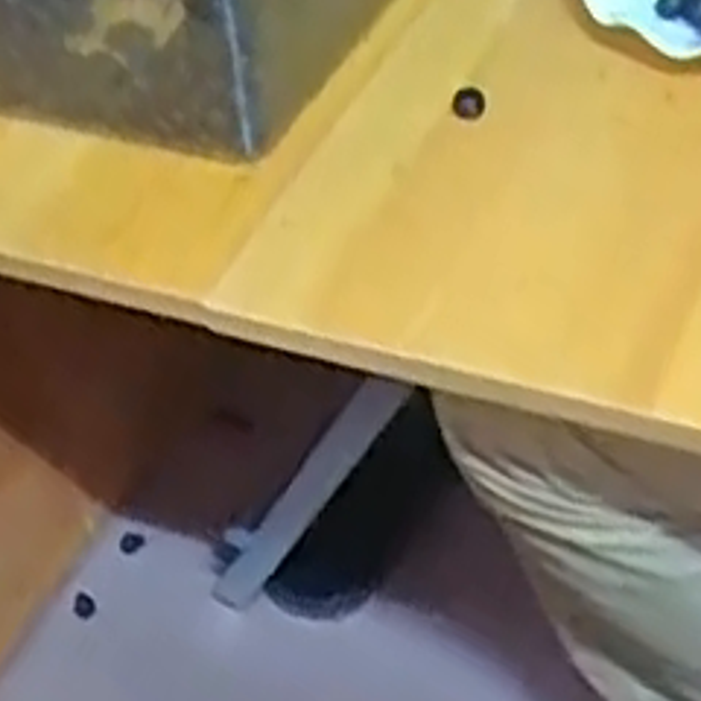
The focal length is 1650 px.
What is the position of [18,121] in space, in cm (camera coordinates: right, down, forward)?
(-16.7, -11.6, 84.6)

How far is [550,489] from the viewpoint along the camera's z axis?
0.760m

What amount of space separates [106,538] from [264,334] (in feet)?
1.969

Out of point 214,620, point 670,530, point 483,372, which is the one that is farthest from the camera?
point 214,620

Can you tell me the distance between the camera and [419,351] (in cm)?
69.1

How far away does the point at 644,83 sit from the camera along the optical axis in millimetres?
782

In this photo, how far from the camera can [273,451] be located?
3.845ft

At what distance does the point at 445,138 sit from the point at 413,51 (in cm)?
5.2

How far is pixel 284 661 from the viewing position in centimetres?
116.9

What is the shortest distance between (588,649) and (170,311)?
1.046ft

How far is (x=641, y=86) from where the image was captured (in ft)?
2.566

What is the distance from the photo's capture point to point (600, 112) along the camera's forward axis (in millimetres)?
777

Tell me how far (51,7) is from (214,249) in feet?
0.715

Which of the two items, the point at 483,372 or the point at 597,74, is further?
the point at 597,74

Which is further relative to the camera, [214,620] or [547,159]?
[214,620]

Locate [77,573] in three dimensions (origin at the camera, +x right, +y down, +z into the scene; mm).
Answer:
(-202, 166, 1248)

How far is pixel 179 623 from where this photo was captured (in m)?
1.224

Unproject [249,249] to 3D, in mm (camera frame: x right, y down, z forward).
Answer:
(-45, -45, 741)

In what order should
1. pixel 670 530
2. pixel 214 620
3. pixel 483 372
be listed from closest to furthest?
pixel 483 372, pixel 670 530, pixel 214 620

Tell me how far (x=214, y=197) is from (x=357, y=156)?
0.227 feet

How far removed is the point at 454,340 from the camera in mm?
697

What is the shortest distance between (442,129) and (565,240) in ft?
0.307
